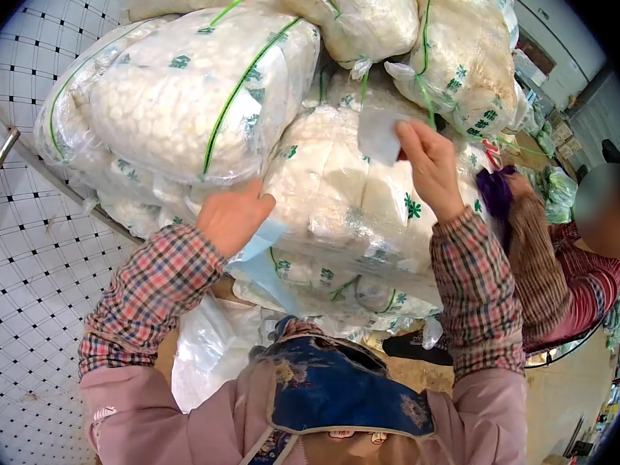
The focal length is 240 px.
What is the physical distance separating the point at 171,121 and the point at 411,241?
36.7 cm

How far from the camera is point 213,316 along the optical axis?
106.3 cm

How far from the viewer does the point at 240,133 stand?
9.34 inches

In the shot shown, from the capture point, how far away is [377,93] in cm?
46.6

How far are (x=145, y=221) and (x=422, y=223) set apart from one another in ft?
2.168

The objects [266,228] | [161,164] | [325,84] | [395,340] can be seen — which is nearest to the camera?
[161,164]

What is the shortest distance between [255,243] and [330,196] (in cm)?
12.8

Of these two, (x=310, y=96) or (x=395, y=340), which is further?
(x=395, y=340)

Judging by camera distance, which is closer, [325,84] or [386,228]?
[386,228]

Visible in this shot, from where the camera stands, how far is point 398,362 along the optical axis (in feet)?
3.730

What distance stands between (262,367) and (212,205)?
0.217 m

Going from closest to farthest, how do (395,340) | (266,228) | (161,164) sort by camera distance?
(161,164) → (266,228) → (395,340)

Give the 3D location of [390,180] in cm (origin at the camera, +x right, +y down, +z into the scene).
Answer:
(12.9, -8.3, 36.3)

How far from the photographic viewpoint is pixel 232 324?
105.6cm

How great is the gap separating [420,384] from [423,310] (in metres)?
1.061

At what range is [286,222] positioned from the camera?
1.141 ft

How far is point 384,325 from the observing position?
0.870 meters

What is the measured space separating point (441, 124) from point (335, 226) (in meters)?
0.444

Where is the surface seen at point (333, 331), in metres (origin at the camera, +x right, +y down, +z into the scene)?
(0.119, 0.484, 1.095)

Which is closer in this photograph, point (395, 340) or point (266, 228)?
point (266, 228)

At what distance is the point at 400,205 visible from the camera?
1.171ft

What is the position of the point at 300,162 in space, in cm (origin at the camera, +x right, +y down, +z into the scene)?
(-1.3, -10.9, 36.2)

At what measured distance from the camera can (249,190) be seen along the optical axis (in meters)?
0.272
